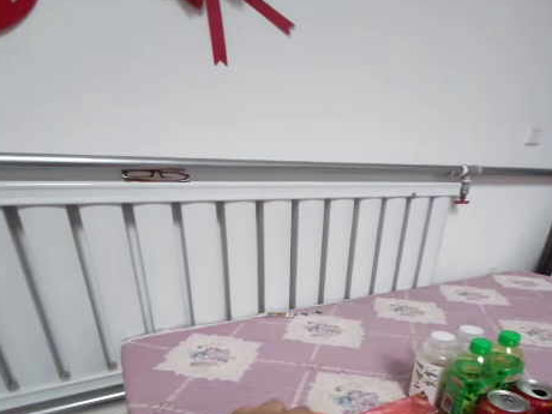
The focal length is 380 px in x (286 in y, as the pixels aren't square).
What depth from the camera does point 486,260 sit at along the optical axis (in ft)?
4.90

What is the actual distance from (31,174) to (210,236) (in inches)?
14.81

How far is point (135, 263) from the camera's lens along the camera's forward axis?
90.5 cm

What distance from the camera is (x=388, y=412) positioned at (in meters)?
0.52

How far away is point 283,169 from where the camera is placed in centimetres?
102.7

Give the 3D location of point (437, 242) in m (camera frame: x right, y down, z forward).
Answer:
(0.571, 0.166, 1.285)

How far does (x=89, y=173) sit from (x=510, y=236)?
155.6 cm

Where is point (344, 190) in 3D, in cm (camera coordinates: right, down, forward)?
(19.0, -5.3, 106.6)

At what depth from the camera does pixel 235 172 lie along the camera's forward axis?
3.183ft

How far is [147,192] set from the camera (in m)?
0.85

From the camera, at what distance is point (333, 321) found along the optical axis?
0.94 metres

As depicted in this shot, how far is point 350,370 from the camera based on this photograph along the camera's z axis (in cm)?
68.6

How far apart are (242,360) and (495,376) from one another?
1.624ft

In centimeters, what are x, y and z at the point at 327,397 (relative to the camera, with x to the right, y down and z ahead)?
(9.1, 45.3, 59.4)

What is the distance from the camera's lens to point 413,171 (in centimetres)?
118.8
